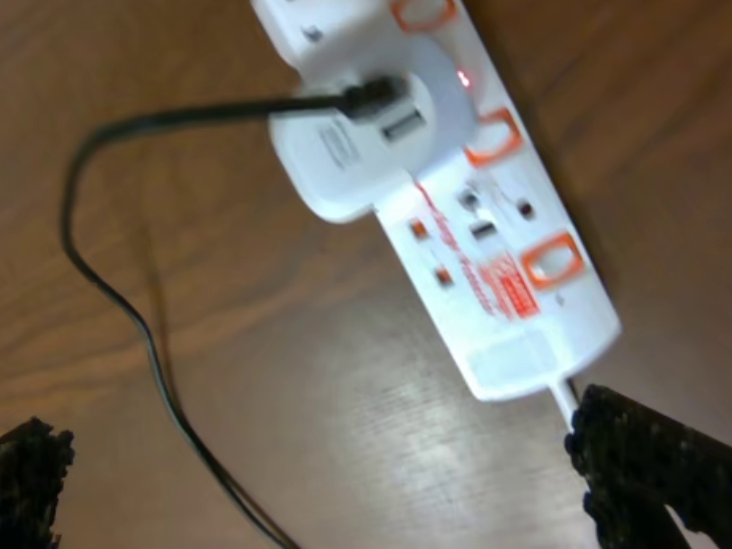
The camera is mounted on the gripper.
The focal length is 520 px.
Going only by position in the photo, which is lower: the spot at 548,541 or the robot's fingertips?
the spot at 548,541
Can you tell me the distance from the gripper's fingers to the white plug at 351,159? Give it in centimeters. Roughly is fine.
roughly 11 cm
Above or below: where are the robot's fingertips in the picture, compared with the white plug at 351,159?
below
